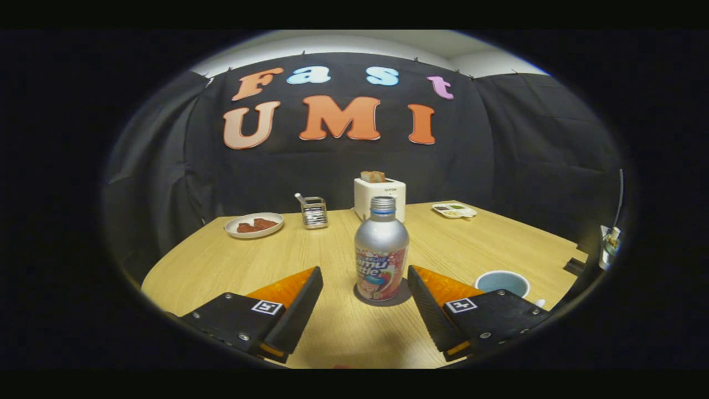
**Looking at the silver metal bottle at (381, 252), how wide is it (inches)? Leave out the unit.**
2.4

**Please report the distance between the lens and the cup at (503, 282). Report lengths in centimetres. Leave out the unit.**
14.1

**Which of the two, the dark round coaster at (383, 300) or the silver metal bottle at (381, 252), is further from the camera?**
dark round coaster

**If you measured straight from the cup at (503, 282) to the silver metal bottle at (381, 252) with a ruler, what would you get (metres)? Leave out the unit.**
0.157

